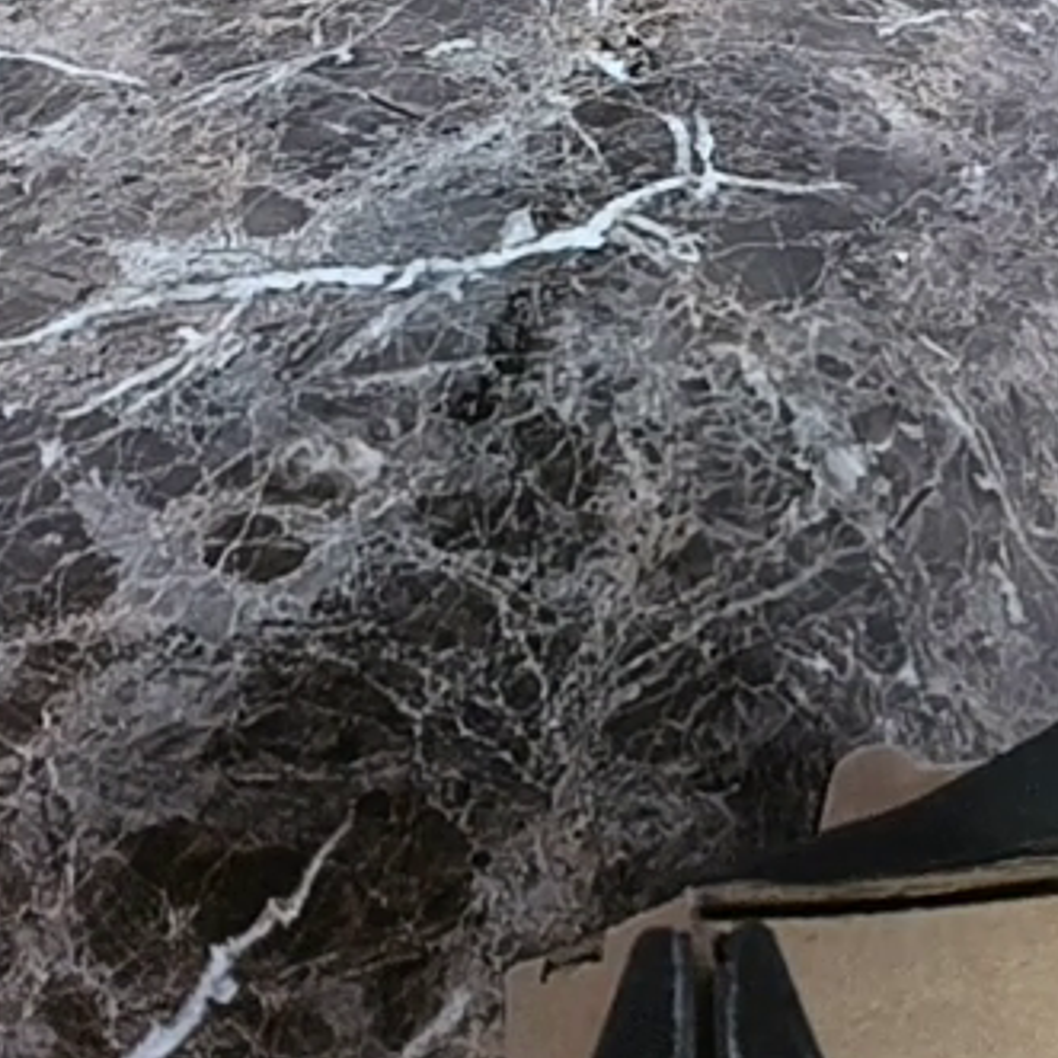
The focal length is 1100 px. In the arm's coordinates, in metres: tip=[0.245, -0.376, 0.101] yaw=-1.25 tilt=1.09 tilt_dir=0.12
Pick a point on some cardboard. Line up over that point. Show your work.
Cardboard: pixel (944, 986)
Going straight down, the gripper lands at: (719, 973)
Offset right in the picture: about 0.026 m
Offset up in the picture: about -0.001 m
Picture right, in the arm's axes = (cos(yaw), sin(yaw)) = (cos(-1.25), sin(-1.25)) = (0.315, -0.949)
Picture up, in the arm's axes = (-sin(yaw), cos(yaw)) = (0.949, 0.315)
Move = offset right * picture right + offset up * picture up = 0.026 * (0.315, -0.949) + (-0.001) * (0.949, 0.315) = (0.007, -0.025) m
Goal = tip + move = (0.245, -0.376) + (0.007, -0.025) = (0.252, -0.401) m
Distance to move = sqrt(0.007^2 + (-0.025)^2) = 0.026 m
Lined up to begin with (within 0.02 m)? 0.026 >= 0.02, so no
